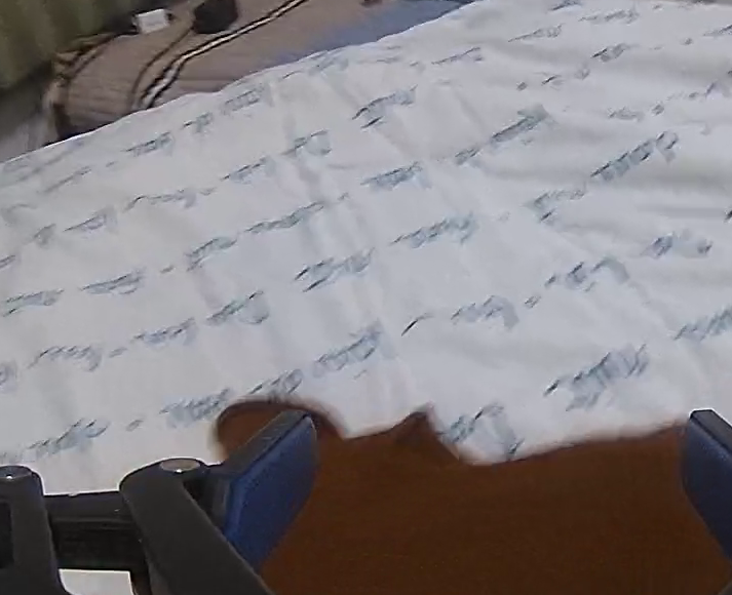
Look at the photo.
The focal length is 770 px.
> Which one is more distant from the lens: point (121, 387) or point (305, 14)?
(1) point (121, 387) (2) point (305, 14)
(2)
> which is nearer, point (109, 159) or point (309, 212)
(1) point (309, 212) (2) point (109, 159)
(1)
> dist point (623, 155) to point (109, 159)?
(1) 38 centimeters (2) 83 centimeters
(1)
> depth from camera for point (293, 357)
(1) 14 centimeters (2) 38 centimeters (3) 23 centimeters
(2)
